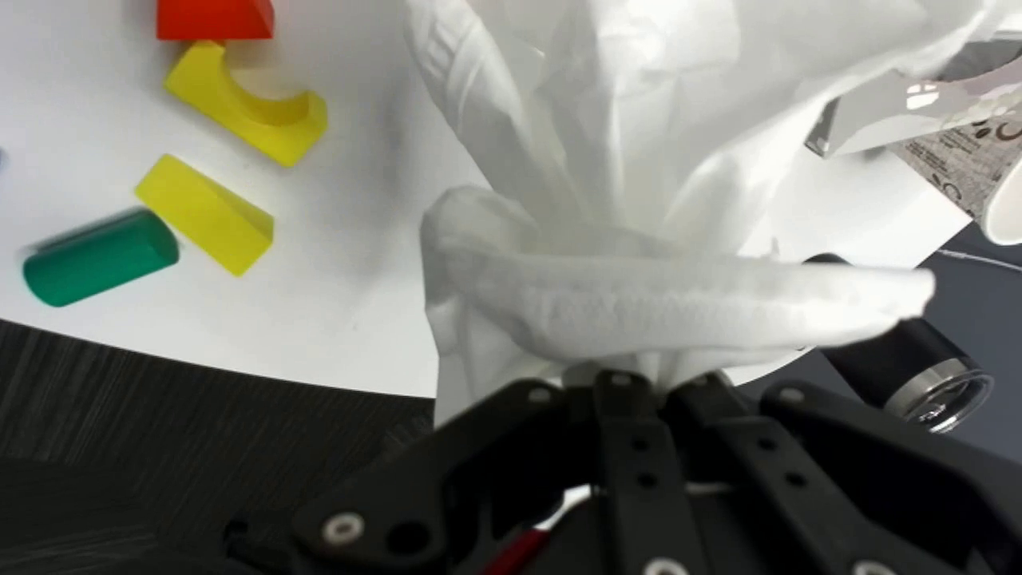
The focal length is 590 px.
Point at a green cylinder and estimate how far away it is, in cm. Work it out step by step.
Pixel: (100, 258)
Edge pixels: (87, 225), (111, 288)
Size in pixels = √((111 − 87)² + (288 − 225)²) = 67 px
Actual size ≈ 3.3 cm
Depth = focal length × actual size ÷ size in pixels = 590 × 3.3 ÷ 67 = 29.1 cm
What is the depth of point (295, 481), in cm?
175.5
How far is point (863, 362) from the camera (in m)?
0.435
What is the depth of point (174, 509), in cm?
167.1
